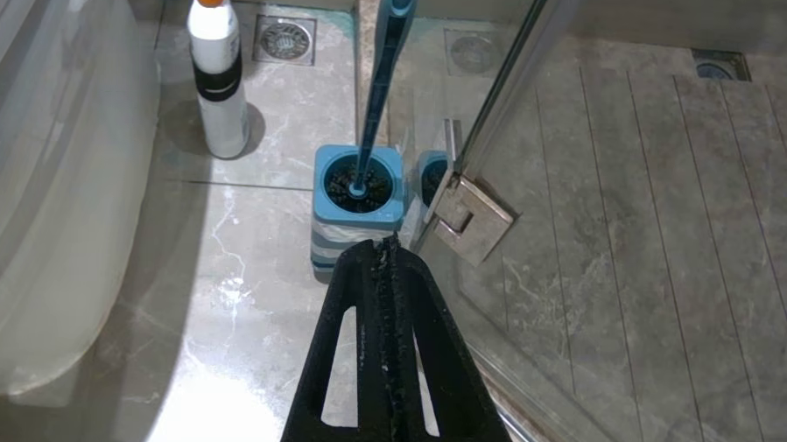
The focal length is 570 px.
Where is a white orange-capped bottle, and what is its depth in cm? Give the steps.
Location: (217, 65)
Edges: (193, 68), (241, 62)
Apparent size = sqrt((241 - 193)**2 + (68 - 62)**2) = 48 px
Actual size ~ 5.8 cm
Distance from the camera = focal length * actual size / apparent size = 570 * 5.8 / 48 = 68.9 cm
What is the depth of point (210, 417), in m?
0.694
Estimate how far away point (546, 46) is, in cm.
33.3
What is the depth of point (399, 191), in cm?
63.1
